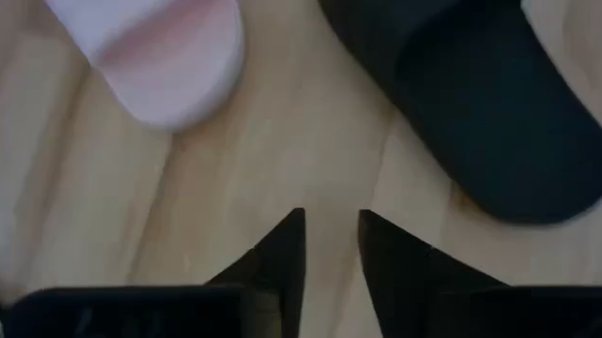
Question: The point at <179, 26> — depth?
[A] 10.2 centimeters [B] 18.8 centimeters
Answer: B

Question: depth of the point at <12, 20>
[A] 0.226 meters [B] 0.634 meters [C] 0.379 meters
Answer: A

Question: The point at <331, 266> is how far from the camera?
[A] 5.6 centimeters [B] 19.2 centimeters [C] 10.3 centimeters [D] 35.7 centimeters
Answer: B

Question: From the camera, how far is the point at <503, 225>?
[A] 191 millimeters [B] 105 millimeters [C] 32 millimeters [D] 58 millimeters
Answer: A

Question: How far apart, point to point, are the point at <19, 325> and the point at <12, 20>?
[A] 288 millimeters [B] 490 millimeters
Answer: A

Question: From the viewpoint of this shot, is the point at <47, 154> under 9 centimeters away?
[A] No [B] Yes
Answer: A

